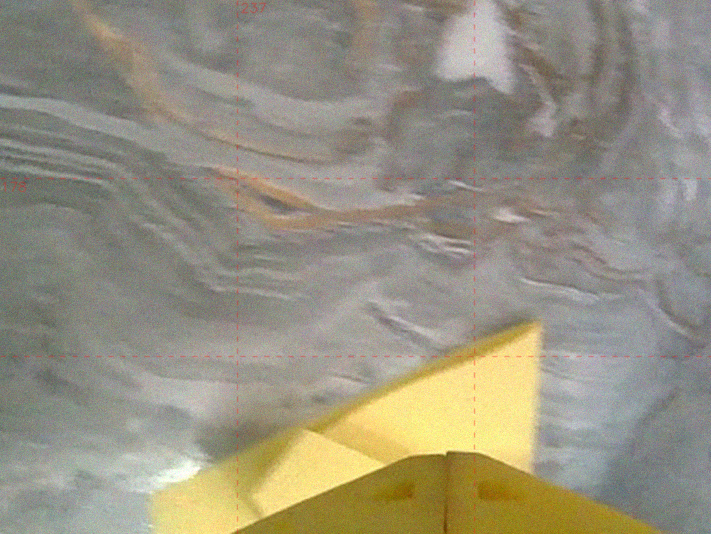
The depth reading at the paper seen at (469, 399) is 16.1 centimetres.
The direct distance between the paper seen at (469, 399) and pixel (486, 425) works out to 1.1 centimetres.
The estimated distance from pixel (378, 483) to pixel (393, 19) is 7.7 centimetres.
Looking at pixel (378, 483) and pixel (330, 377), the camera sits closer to pixel (378, 483).
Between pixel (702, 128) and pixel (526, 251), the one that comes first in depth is pixel (526, 251).
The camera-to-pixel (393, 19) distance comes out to 12.2 centimetres.
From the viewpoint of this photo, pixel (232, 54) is 10.7 centimetres away.
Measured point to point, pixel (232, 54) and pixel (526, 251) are 8.5 centimetres apart.
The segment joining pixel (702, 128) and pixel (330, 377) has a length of 13.9 centimetres.
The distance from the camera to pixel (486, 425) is 16.8 centimetres.
